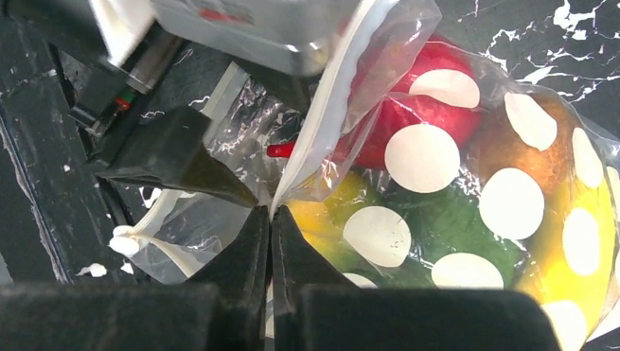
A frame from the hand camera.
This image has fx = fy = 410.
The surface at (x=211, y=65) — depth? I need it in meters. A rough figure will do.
0.29
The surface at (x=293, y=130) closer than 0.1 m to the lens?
Nope.
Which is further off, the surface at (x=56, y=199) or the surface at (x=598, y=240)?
surface at (x=56, y=199)
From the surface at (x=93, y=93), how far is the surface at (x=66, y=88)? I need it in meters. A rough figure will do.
0.20
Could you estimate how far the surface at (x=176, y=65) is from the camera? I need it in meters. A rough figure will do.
0.29
